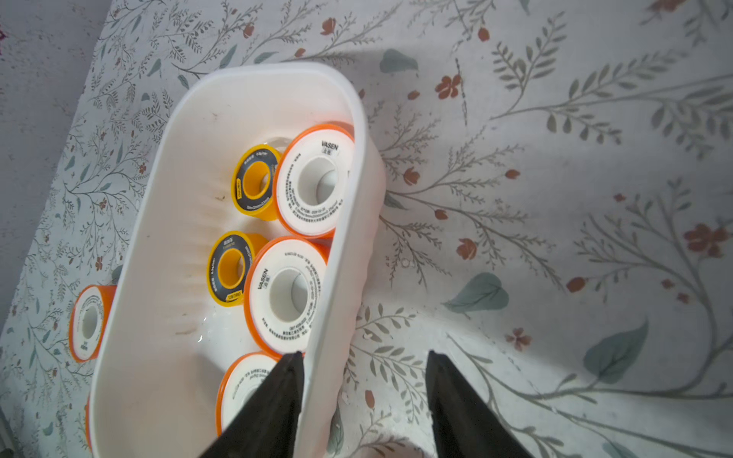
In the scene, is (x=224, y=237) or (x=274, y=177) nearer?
(x=274, y=177)

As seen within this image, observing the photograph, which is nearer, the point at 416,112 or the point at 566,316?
the point at 566,316

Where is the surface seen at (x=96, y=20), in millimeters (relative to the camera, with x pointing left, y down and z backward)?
(510, -363, -488)

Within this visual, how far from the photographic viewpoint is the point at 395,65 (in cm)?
19.1

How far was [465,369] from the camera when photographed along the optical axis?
0.142 meters

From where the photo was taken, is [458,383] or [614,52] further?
[614,52]

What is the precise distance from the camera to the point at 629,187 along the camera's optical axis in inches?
4.94

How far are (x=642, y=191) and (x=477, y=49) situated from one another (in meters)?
0.118

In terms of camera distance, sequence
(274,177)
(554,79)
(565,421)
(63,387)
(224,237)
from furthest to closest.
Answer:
(63,387) > (224,237) > (274,177) > (554,79) > (565,421)

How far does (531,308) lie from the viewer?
13.4 cm

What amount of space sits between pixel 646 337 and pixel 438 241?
99mm

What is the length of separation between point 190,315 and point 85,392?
0.714 ft

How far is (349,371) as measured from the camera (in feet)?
0.554

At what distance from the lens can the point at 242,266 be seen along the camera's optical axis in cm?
20.6

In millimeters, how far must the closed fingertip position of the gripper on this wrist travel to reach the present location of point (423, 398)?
76

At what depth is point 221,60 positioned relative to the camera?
0.284 meters

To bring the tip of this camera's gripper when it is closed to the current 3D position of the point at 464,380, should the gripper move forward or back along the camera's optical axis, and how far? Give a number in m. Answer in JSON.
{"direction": "back", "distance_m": 0.017}

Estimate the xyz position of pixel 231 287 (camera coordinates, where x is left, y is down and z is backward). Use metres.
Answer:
(0.101, 0.045, -0.198)

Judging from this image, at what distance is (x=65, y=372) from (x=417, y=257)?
459mm

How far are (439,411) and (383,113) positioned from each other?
16.9cm

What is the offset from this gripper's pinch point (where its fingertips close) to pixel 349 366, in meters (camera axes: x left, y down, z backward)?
(0.009, 0.037, -0.074)

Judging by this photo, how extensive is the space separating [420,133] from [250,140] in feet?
0.472

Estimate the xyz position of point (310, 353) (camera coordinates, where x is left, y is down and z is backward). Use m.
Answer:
(0.023, 0.054, -0.114)

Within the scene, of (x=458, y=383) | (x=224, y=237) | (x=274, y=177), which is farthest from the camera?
(x=224, y=237)

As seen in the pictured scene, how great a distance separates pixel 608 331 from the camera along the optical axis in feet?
0.395

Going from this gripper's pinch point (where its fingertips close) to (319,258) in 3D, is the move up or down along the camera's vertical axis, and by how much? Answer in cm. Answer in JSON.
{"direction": "up", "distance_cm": 3.0}

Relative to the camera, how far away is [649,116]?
0.127 metres
